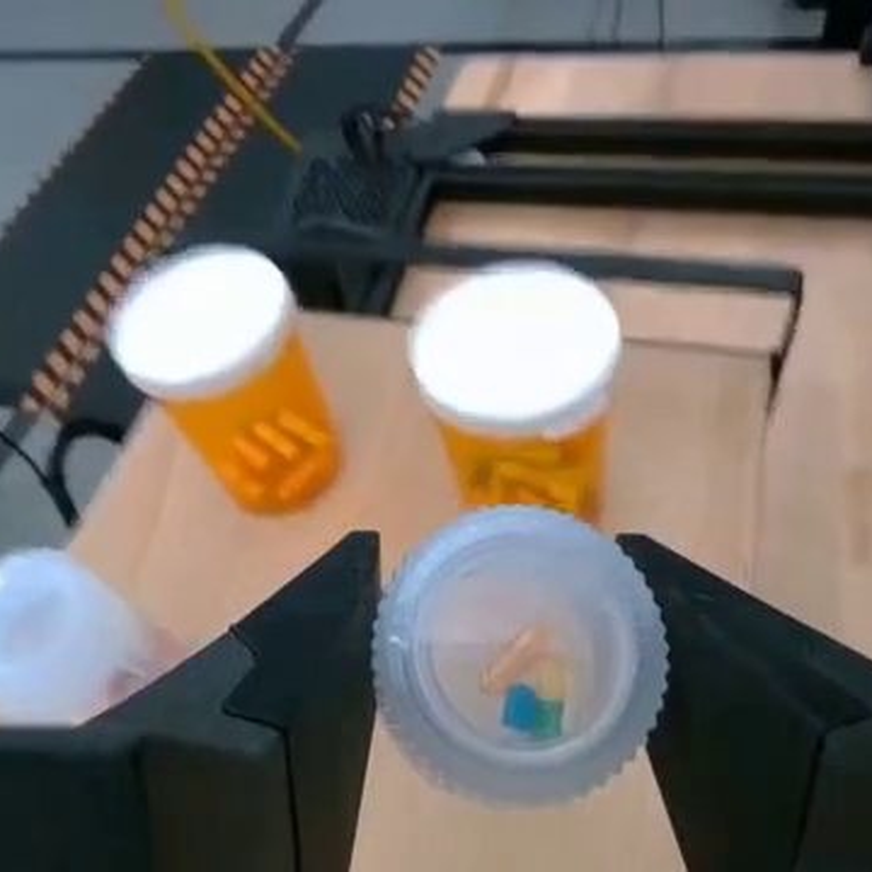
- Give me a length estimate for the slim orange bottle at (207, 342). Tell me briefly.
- close to 8 cm
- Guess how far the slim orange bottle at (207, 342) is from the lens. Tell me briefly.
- Roughly 18 cm.
